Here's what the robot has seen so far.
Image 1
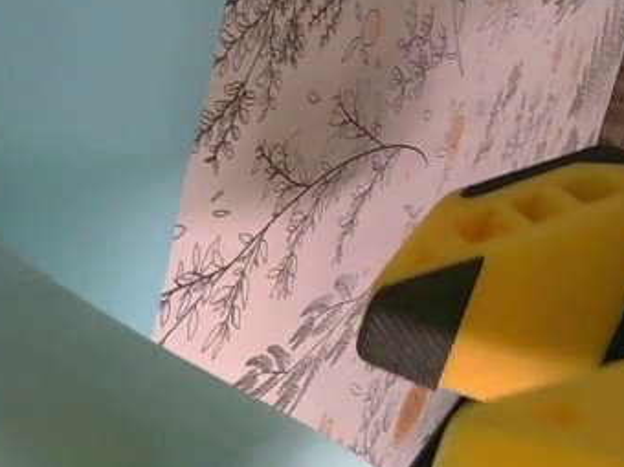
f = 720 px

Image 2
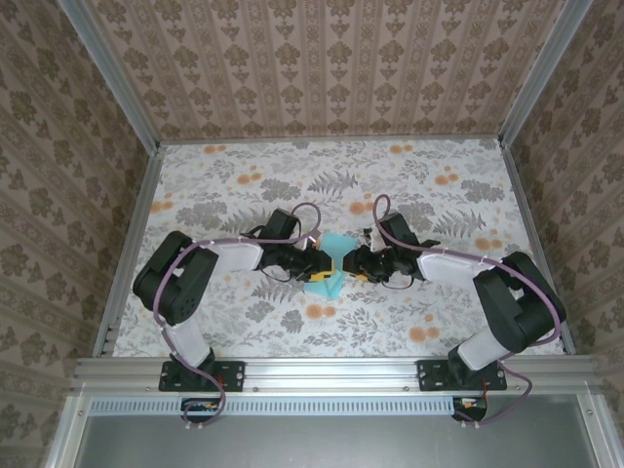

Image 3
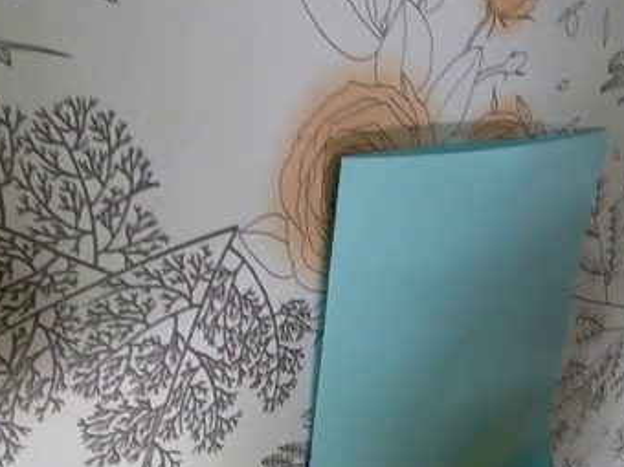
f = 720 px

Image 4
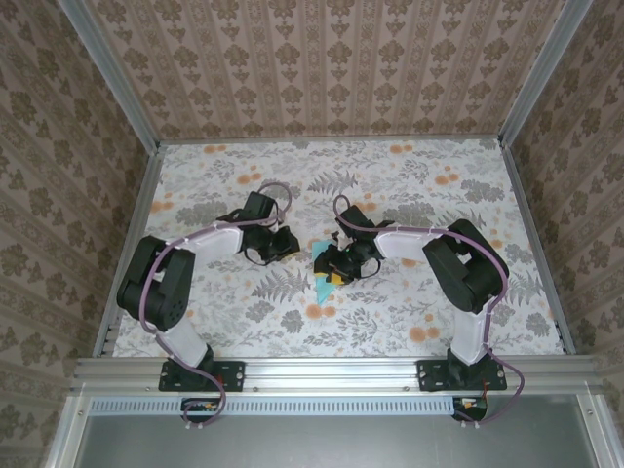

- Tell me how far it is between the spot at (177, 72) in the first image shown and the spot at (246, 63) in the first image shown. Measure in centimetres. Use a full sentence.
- As the crow flies, the spot at (177, 72) in the first image shown to the spot at (246, 63) in the first image shown is 2.0 cm.
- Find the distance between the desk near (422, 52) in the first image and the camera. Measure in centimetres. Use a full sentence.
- The distance between the camera and the desk near (422, 52) in the first image comes out to 21.3 cm.
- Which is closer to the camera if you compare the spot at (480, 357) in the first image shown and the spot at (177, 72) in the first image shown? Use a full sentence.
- Of the spot at (177, 72) in the first image shown and the spot at (480, 357) in the first image shown, the one nearer the lens is the spot at (177, 72) in the first image shown.
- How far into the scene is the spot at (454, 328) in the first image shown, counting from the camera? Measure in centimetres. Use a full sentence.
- Along the camera's viewing axis, the spot at (454, 328) in the first image shown is 13.5 cm out.
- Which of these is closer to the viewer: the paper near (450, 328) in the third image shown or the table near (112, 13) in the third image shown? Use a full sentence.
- The nearer to the camera, of the paper near (450, 328) in the third image shown and the table near (112, 13) in the third image shown, is the table.
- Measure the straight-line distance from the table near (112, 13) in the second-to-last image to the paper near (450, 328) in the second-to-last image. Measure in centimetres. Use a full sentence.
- Between the table near (112, 13) in the second-to-last image and the paper near (450, 328) in the second-to-last image, the distance is 10.8 cm.
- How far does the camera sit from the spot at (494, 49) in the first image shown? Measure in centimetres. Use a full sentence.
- The spot at (494, 49) in the first image shown lies at roughly 27.5 cm from the camera.
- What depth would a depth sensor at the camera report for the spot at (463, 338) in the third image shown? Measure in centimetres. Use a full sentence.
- Looking through the camera, the spot at (463, 338) in the third image shown is about 17.6 cm away.
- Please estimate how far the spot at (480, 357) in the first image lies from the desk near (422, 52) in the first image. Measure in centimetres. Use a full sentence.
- The direct distance between the spot at (480, 357) in the first image and the desk near (422, 52) in the first image works out to 10.5 cm.
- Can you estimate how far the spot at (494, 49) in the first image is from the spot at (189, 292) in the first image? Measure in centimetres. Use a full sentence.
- The distance separating the spot at (189, 292) in the first image and the spot at (494, 49) in the first image is roughly 17.9 cm.
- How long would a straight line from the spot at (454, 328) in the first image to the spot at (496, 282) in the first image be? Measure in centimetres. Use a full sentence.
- The distance separating the spot at (454, 328) in the first image and the spot at (496, 282) in the first image is roughly 1.1 cm.
